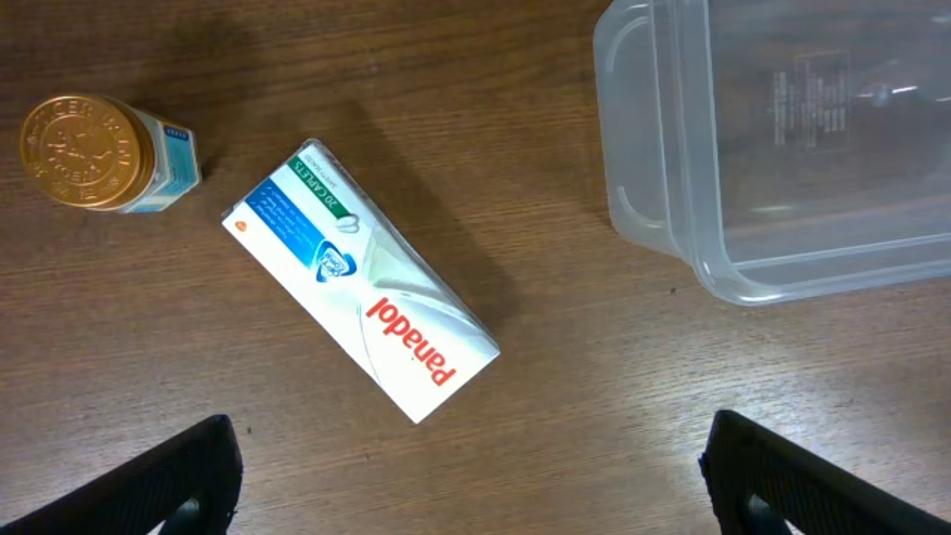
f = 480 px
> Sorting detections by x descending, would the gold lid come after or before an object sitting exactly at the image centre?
After.
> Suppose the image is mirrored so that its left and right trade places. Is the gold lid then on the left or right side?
Right.
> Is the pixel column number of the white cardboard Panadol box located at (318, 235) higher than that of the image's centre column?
No.
